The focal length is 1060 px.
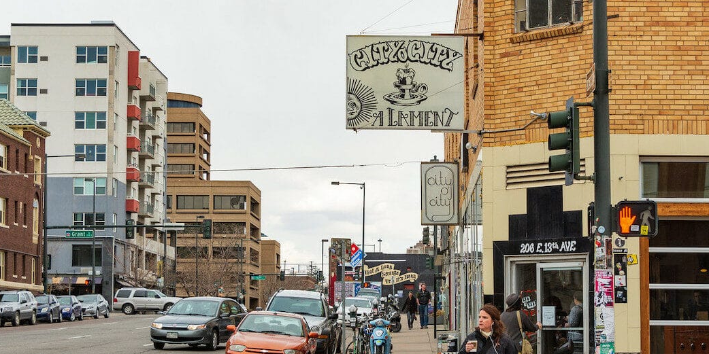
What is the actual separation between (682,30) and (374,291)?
153ft

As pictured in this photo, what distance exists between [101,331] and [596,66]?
31.0 meters

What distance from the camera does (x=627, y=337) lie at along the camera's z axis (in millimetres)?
15436

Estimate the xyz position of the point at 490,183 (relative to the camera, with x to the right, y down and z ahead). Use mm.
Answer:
(2192, 97, 17059)

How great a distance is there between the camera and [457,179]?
2349 cm

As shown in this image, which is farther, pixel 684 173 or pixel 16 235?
pixel 16 235

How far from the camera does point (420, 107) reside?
17.9m

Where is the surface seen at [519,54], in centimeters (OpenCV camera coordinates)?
(264, -196, 1693)

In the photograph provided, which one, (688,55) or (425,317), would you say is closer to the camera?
(688,55)

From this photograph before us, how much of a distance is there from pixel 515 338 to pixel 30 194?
200 feet

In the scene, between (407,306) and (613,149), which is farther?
(407,306)

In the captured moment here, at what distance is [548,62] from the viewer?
16568 mm

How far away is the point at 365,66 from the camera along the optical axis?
18.0 meters

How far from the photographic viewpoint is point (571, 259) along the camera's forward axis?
638 inches

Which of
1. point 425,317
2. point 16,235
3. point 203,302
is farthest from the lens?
point 16,235

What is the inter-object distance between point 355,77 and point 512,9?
2.85m

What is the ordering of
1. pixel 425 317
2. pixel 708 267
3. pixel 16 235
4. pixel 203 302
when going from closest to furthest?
1. pixel 708 267
2. pixel 203 302
3. pixel 425 317
4. pixel 16 235

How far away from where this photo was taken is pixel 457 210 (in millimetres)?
23236

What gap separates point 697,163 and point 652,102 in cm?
116

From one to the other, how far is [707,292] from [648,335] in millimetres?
1147

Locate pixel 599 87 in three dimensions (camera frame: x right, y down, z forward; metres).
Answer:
(2.91, -1.07, 12.51)

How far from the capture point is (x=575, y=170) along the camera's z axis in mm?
12612

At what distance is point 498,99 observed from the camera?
56.3ft
